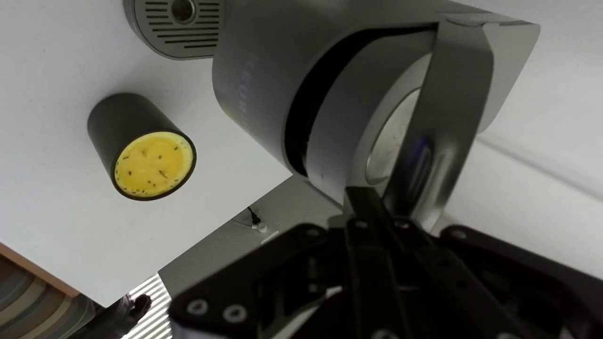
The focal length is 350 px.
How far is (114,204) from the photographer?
18.69 inches

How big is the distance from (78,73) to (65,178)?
0.13 m

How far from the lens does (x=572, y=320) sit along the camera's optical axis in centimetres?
9.1

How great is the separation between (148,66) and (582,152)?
712mm

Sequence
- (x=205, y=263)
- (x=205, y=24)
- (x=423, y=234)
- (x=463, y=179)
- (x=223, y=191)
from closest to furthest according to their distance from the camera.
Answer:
(x=423, y=234)
(x=205, y=24)
(x=223, y=191)
(x=463, y=179)
(x=205, y=263)

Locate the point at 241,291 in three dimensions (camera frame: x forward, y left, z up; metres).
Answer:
(0.091, 0.016, -0.032)

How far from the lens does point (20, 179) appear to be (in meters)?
0.38

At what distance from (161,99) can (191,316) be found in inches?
15.90

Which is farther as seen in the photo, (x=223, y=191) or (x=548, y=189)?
(x=548, y=189)

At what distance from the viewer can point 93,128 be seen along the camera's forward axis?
0.38 m

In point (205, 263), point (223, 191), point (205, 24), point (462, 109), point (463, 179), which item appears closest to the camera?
point (462, 109)

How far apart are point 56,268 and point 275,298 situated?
0.50 m

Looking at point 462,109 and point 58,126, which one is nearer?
point 462,109

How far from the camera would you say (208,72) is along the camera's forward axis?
1.500 feet

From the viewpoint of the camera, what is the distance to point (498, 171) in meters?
0.79

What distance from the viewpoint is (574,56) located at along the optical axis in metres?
0.54

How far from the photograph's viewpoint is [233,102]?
0.879 feet

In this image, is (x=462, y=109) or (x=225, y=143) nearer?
(x=462, y=109)

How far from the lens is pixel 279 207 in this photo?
114.4cm

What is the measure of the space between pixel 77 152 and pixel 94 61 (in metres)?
0.11

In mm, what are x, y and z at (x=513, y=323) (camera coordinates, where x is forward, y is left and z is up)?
(73, -45, -32)

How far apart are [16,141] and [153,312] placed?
0.82 meters

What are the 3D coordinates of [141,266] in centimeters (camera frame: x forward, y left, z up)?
(57.0, 26.4, -15.7)
